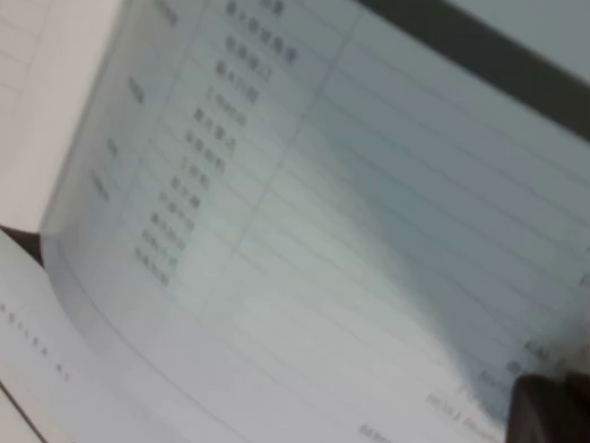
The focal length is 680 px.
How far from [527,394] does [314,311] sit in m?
0.043

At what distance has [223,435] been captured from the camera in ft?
0.509

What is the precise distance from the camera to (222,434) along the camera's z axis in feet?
0.509

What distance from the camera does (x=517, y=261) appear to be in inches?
4.49

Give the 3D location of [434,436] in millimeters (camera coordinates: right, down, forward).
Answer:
(26, 41, 129)

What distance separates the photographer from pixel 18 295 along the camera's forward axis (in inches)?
8.20

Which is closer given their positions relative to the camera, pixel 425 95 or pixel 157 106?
pixel 425 95

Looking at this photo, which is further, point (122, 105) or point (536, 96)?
point (122, 105)

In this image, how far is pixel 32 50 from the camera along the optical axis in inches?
6.93

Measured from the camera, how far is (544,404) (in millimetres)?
103

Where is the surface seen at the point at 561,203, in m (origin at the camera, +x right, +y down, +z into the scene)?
(0.042, -0.003, 0.109)

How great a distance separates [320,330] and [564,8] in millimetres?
71

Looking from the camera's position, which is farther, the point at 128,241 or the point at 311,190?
the point at 128,241

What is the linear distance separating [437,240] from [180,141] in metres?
0.059

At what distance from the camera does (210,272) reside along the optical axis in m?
0.145

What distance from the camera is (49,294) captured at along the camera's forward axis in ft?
0.652

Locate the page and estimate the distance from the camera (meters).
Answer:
(301, 240), 0.132 meters
